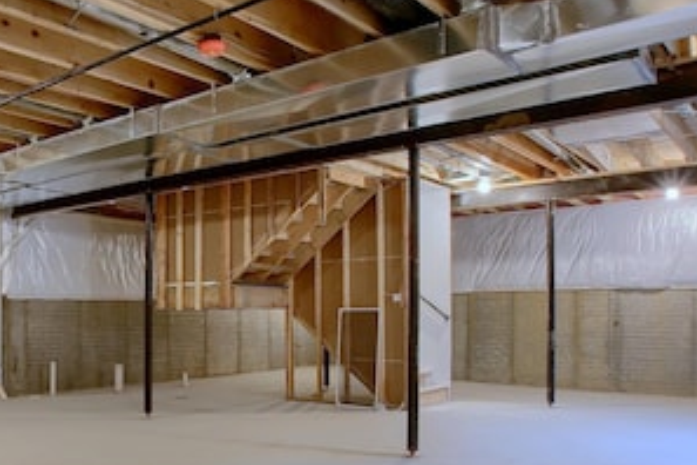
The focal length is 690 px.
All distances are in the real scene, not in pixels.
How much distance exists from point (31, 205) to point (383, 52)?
498cm

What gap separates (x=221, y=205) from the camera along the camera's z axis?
7.11m

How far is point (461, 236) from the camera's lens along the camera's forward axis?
33.4ft

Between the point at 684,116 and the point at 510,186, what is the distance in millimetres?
2332

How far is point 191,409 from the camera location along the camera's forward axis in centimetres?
650

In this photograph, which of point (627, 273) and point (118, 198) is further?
point (627, 273)

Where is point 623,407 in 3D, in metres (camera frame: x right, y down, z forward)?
(2.72, 1.83, 7.53)

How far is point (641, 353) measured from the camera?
8892 mm

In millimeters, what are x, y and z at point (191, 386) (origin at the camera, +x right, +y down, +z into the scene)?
(-2048, 1990, 8534)

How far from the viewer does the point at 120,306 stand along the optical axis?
27.9 ft

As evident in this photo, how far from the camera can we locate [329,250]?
24.5 feet

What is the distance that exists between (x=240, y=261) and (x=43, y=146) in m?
2.43

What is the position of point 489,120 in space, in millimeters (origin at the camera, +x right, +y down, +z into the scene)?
(808, -654, 4600)

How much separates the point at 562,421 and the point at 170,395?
4.04 m

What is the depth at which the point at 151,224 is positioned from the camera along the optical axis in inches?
238

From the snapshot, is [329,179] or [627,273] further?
[627,273]

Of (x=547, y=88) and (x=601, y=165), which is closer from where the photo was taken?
(x=547, y=88)

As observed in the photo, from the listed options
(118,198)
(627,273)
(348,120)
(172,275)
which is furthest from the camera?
(627,273)

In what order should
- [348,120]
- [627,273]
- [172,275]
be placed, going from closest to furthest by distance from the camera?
[348,120]
[172,275]
[627,273]

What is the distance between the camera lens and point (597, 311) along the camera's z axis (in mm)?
9181

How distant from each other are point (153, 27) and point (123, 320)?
5.81 meters

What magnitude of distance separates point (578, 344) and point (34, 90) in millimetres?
7398

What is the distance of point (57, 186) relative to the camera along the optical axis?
6.31 m
